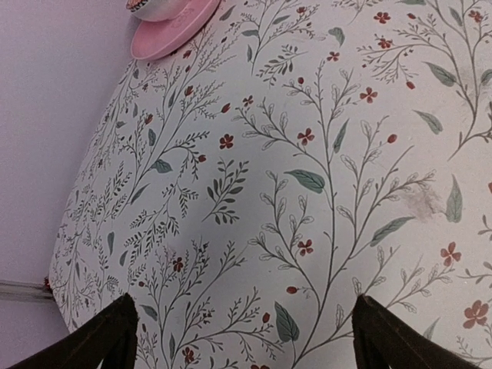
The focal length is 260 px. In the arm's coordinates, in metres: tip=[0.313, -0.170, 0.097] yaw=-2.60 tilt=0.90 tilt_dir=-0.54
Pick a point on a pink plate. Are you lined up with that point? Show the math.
Pink plate: at (156, 38)
Spot straight below the gripper: (312, 290)
Gap right in the image ≈ -0.224 m
Gap up in the image ≈ 0.371 m
Image right, in the arm's axes = (cos(yaw), sin(yaw)) = (cos(-2.60), sin(-2.60)) = (-0.857, -0.516)
Image up, in the arm's axes = (-sin(yaw), cos(yaw)) = (0.516, -0.857)
Move = gap right × image right + gap up × image up = -0.224 × (-0.857, -0.516) + 0.371 × (0.516, -0.857) = (0.383, -0.202) m
New position = tip + move = (0.313, -0.170) + (0.383, -0.202) = (0.696, -0.372) m
Distance to move = √(0.383² + (-0.202)²) = 0.433 m
Lined up (within 0.02 m)? 0.433 ≥ 0.02, so no
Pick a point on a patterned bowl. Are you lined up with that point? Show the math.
Patterned bowl: at (151, 11)
Spot straight below the gripper: (312, 290)
Gap right in the image ≈ -0.194 m
Gap up in the image ≈ 0.380 m
Image right, in the arm's axes = (cos(yaw), sin(yaw)) = (cos(-2.60), sin(-2.60)) = (-0.857, -0.516)
Image up, in the arm's axes = (-sin(yaw), cos(yaw)) = (0.516, -0.857)
Move = gap right × image right + gap up × image up = -0.194 × (-0.857, -0.516) + 0.380 × (0.516, -0.857) = (0.362, -0.226) m
New position = tip + move = (0.313, -0.170) + (0.362, -0.226) = (0.675, -0.396) m
Distance to move = √(0.362² + (-0.226)²) = 0.427 m
Lined up (within 0.02 m)? 0.427 ≥ 0.02, so no
